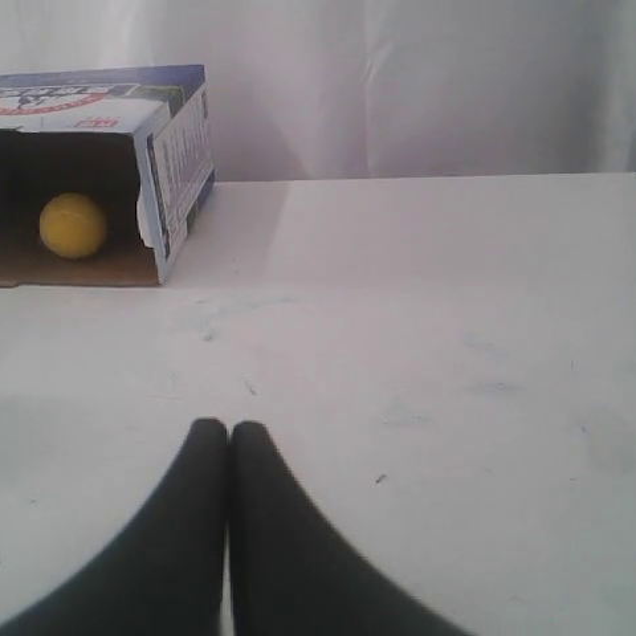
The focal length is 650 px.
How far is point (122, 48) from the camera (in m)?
0.783
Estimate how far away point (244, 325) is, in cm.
49.1
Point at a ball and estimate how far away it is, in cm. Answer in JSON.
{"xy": [73, 221], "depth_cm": 58.5}
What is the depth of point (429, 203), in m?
0.648
